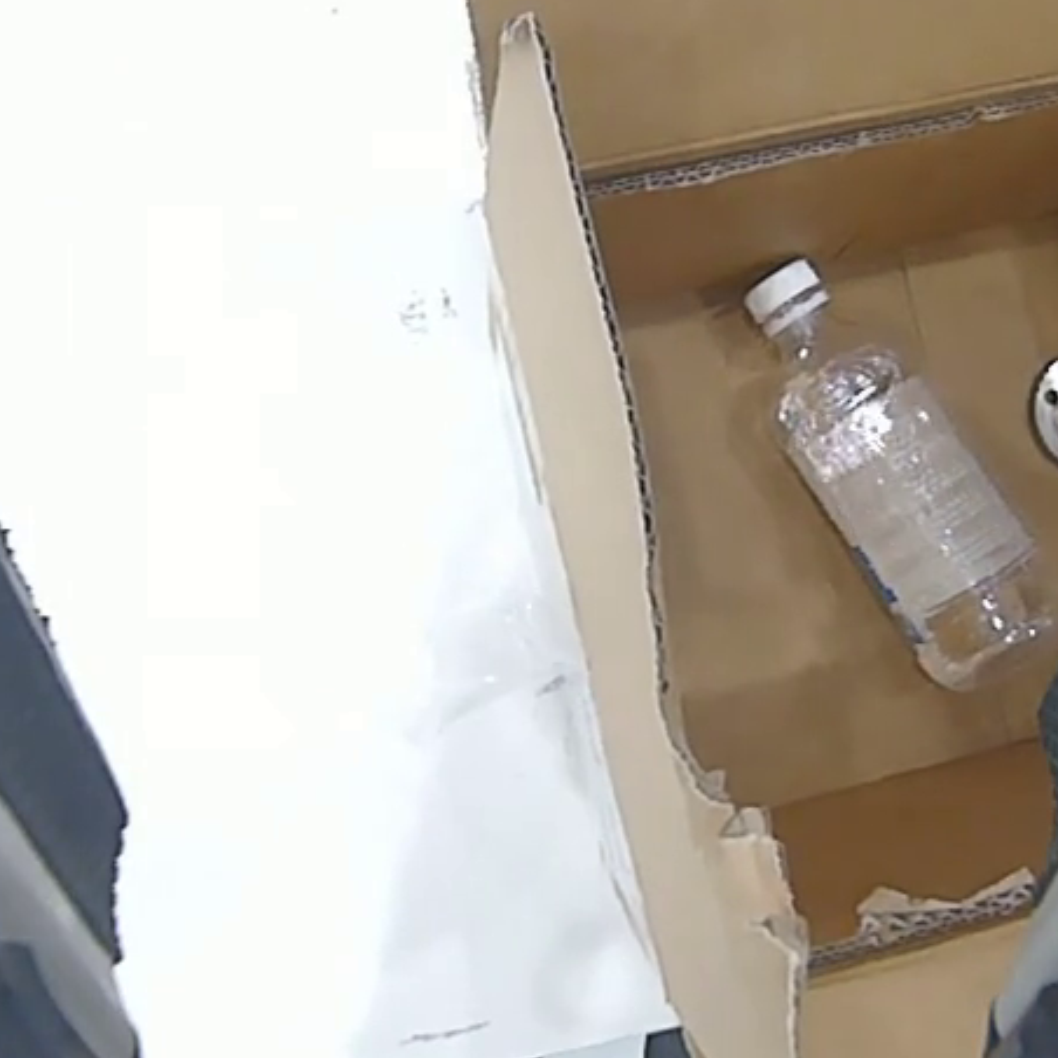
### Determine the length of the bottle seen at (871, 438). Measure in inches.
~7.1 inches

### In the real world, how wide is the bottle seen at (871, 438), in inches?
~2.4 inches

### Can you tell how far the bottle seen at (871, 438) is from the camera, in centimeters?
~44.3 centimeters

